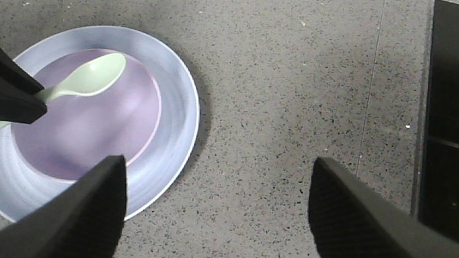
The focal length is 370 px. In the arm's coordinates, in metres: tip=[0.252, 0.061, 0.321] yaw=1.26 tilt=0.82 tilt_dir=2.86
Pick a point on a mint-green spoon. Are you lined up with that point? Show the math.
Mint-green spoon: pixel (98, 73)
Where the gripper would land if lowered vertically: (222, 240)
Error right in the picture ≈ -0.105 m
Error up in the picture ≈ 0.123 m
Picture right, in the arm's axes = (cos(yaw), sin(yaw)) = (cos(1.26), sin(1.26)) = (0.306, 0.952)
Picture up, in the arm's axes = (-sin(yaw), cos(yaw)) = (-0.952, 0.306)
Move = error right · picture right + error up · picture up = -0.105 · (0.306, 0.952) + 0.123 · (-0.952, 0.306) = (-0.149, -0.062) m
Goal = tip + move = (0.252, 0.061) + (-0.149, -0.062) = (0.103, -0.001) m
Length of the move = √((-0.149)² + (-0.062)²) = 0.161 m
Lined up (within 0.02 m)? 0.161 ≥ 0.02, so no
